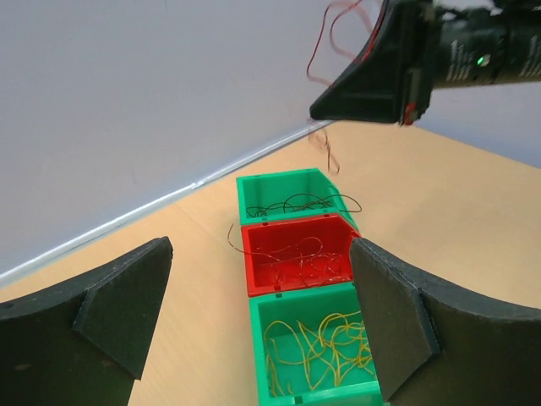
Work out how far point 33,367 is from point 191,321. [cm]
40 centimetres
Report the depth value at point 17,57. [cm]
41 centimetres
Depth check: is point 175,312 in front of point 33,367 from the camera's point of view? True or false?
false
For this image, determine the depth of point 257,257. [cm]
48 centimetres
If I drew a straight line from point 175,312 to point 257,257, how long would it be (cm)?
14 centimetres
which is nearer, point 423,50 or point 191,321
point 423,50
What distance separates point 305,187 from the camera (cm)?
58 centimetres
